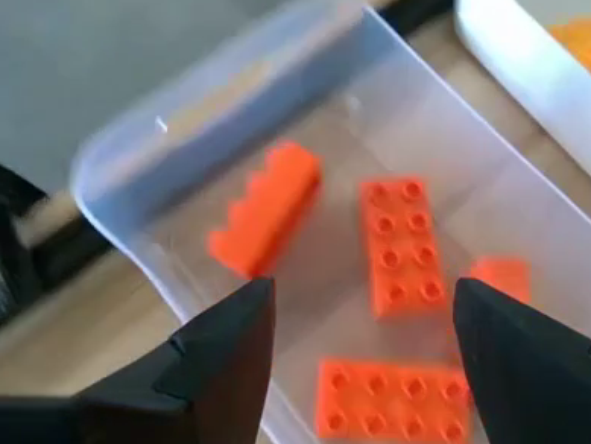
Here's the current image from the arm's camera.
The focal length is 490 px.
Check whether the width of the red-orange two-by-four studded block at (x=388, y=403) is under 0.01 m.
Answer:
Nope
Length of the red-orange two-by-four studded block at (x=388, y=403)? Answer in metres.
Answer:
0.061
please estimate depth for the red-orange two-by-four studded block at (x=388, y=403)
Answer in metres.
Answer:
0.201
